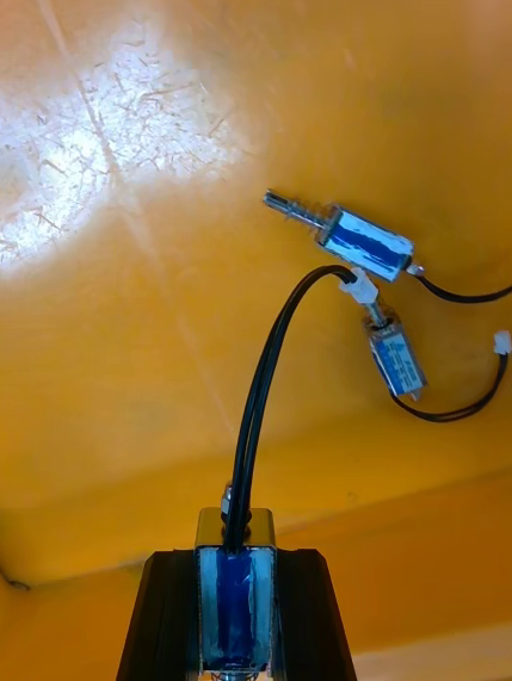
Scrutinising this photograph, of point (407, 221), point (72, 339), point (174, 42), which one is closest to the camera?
point (174, 42)

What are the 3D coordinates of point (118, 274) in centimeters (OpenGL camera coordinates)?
(-5.4, 2.6, -18.3)

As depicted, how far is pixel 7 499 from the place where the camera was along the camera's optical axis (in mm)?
231

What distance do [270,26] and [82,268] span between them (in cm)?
10.8

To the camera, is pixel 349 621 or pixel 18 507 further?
pixel 18 507

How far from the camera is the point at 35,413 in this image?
210 millimetres

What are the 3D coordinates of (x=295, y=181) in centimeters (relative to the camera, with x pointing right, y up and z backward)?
(1.4, 5.7, -16.9)

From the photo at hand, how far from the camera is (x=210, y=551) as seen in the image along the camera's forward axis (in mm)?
94

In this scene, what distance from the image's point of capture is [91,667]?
203mm

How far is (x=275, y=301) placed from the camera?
0.187 m

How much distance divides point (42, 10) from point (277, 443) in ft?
0.607

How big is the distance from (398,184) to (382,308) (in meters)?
0.045

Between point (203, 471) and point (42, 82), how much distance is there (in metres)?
0.171

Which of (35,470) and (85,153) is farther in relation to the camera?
(35,470)

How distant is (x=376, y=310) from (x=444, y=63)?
0.084 m

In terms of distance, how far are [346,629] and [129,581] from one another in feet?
0.383

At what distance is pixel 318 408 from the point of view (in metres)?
0.207

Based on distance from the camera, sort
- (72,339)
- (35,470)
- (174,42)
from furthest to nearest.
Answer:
(35,470), (72,339), (174,42)

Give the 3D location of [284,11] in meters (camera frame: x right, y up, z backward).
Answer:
(0.009, 0.104, -0.148)

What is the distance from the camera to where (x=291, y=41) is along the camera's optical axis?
0.151 meters

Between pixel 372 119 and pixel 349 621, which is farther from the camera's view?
pixel 349 621

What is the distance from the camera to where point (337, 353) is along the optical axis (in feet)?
0.643

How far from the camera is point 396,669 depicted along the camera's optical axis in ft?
0.575
